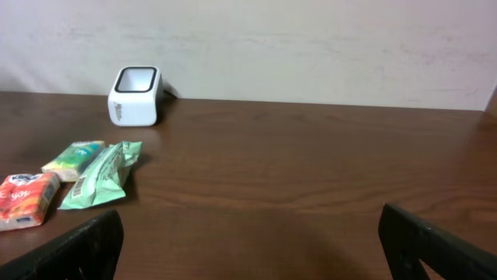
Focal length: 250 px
[request] Scanning the image from left to right, would you reach the orange tissue pack after or before the gripper?
[reply] before
[request] Is a rightward sweep from the image centre the one that risks meeting the orange tissue pack?
[reply] no
[request] If the gripper needs to reach the green packet located at <97, 187>, does it go right or left from the camera's viewpoint?
[reply] left
